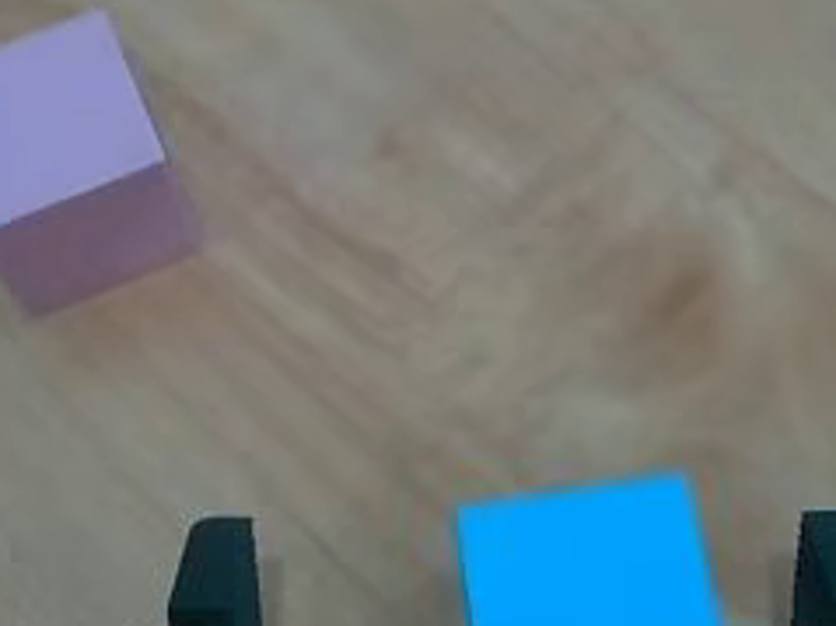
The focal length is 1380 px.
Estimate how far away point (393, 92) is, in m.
0.237
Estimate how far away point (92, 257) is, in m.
0.209
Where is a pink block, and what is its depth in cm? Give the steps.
Pixel: (64, 187)
Edges: (10, 44), (107, 287)
Span in the image = sqrt((107 - 10)**2 + (287 - 44)**2) = 262 px
True span ~ 4.0 cm
Distance = focal length * true span / span in the image = 1380 * 4.0 / 262 = 21.1 cm
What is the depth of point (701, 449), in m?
0.206
